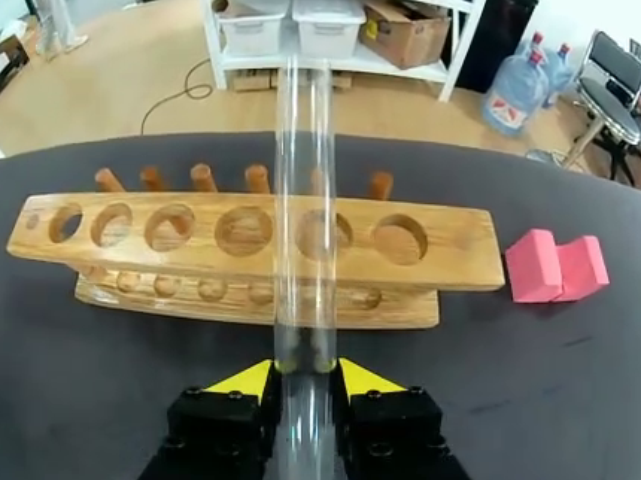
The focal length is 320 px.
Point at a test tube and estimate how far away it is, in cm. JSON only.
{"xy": [306, 233], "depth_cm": 9.9}
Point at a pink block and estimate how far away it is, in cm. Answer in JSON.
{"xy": [531, 258], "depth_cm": 17.8}
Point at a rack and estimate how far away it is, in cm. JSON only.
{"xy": [371, 61], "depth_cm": 126.4}
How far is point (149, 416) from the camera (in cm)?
15.5
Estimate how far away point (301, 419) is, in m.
0.094
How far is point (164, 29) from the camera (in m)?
1.743
